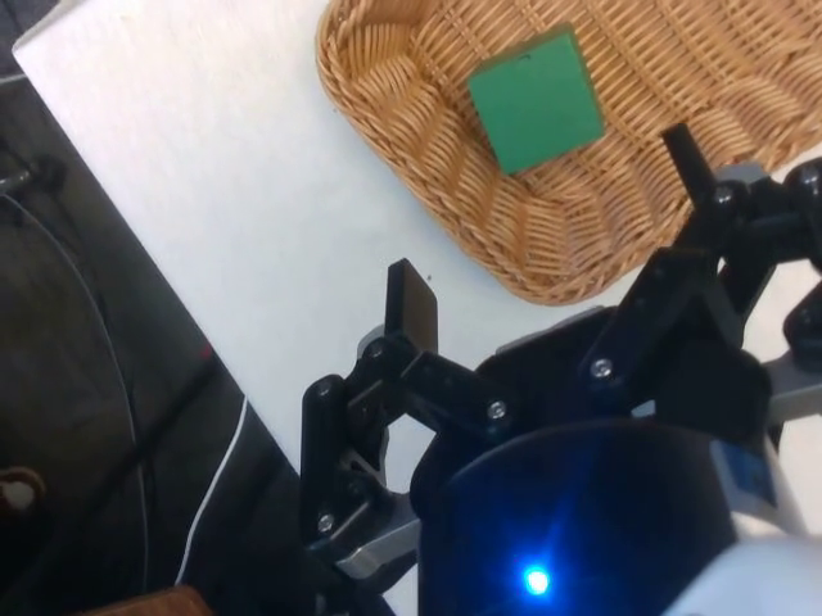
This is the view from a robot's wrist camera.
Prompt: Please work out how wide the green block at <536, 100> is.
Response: Around 2.0 in across.

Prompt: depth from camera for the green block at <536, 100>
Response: Maybe 14.2 in.

